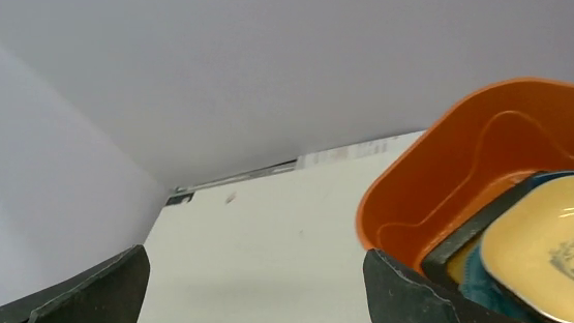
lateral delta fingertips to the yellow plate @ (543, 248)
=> Right: 10.5 inches
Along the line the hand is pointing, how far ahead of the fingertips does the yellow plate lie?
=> Approximately 5.3 inches
